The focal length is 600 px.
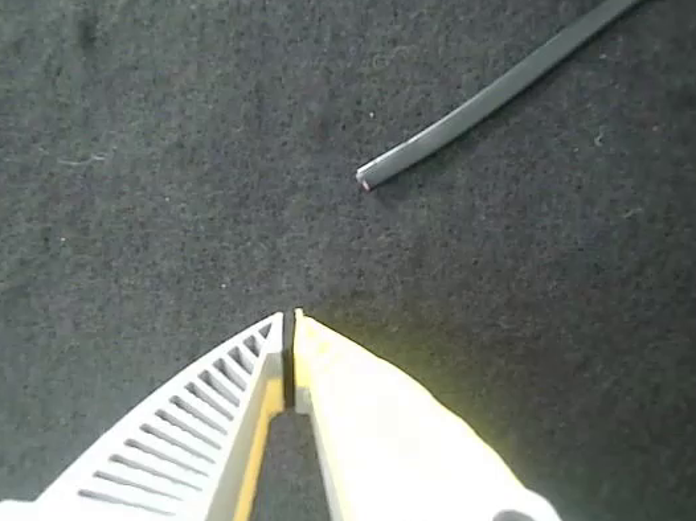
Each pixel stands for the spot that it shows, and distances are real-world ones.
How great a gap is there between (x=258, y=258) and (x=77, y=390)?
5.3cm

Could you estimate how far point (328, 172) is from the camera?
0.422 ft

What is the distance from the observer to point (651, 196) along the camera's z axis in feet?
0.387

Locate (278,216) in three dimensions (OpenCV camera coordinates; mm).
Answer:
(-15, -10, 130)

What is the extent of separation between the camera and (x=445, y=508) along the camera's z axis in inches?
3.01

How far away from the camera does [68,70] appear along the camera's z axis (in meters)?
0.140

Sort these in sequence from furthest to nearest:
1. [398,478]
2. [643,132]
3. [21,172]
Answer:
[21,172]
[643,132]
[398,478]

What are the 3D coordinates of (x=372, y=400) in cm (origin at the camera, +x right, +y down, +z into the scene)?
(0.4, 2.2, 9.7)

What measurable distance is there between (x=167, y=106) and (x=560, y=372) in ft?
0.333

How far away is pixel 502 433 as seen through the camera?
0.399 ft

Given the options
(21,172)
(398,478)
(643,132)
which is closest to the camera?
(398,478)

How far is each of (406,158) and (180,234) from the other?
2.09 inches

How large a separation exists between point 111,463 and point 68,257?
2.75 inches

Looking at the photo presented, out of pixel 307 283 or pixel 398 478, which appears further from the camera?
pixel 307 283

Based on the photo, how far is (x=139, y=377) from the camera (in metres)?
0.135

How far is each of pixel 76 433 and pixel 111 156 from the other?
0.064m

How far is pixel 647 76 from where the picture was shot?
0.118m

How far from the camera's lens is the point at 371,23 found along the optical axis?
128mm

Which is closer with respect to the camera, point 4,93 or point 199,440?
point 199,440

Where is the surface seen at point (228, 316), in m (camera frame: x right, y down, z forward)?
(-0.026, 0.012, 0.132)

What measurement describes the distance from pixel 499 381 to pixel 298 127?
67 millimetres

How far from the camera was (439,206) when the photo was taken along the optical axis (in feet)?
0.409
